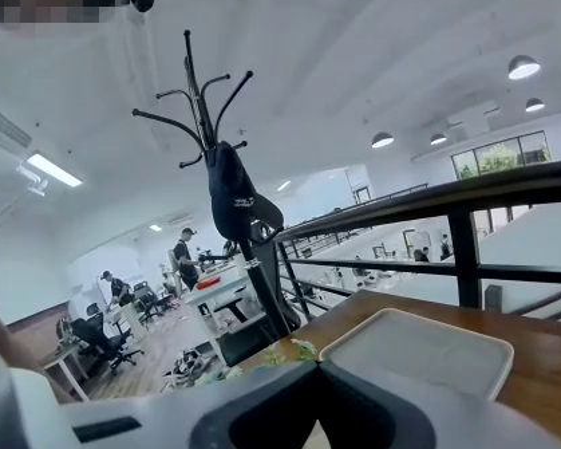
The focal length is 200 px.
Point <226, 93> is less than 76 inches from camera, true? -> no
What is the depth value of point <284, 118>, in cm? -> I'd say 399.1 centimeters.
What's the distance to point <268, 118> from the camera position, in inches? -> About 153.3 inches from the camera.
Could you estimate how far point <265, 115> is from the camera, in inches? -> 151.6 inches or so.
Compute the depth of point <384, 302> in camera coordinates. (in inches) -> The depth is 20.1 inches.
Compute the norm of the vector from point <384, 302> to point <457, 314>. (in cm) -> ~21.9 centimeters
